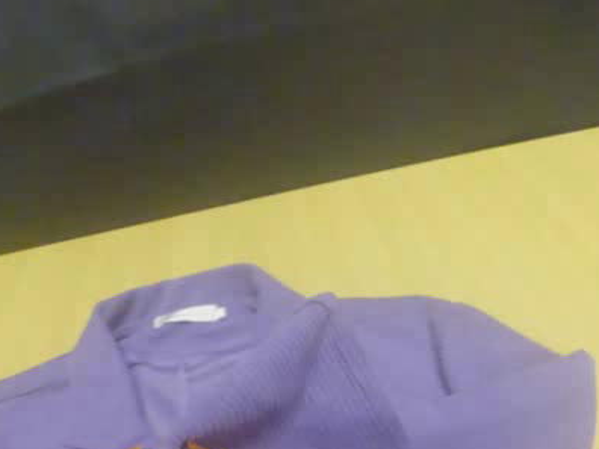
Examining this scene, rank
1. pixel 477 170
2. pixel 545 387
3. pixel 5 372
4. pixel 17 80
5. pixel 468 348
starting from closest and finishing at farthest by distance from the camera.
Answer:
pixel 545 387 → pixel 468 348 → pixel 5 372 → pixel 17 80 → pixel 477 170

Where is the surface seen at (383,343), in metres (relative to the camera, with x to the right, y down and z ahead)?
(0.057, 0.085, 0.303)

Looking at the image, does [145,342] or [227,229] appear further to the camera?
[227,229]

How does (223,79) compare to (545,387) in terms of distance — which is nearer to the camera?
(545,387)

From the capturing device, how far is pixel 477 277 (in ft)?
1.199

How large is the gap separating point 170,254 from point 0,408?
8.82 inches

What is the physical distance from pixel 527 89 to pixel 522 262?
224mm

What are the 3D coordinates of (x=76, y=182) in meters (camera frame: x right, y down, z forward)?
(-0.229, -0.052, 0.464)

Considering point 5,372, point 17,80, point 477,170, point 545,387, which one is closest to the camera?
point 545,387

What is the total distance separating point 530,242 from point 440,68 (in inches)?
7.77

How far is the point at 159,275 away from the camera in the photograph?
42.3 centimetres

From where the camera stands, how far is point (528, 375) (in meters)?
0.243

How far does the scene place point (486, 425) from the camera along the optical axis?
0.223 m

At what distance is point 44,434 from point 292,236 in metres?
0.283

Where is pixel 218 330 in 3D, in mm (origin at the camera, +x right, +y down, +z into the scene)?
(-57, 88, 345)

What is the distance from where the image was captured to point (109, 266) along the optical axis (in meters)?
0.446

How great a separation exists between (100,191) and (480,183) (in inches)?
15.34

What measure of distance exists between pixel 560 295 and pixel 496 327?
0.085m

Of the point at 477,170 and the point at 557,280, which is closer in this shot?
the point at 557,280

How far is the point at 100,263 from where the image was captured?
45.0 centimetres

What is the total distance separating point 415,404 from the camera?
250mm

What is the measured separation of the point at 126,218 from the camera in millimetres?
501

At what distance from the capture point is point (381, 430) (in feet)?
0.659
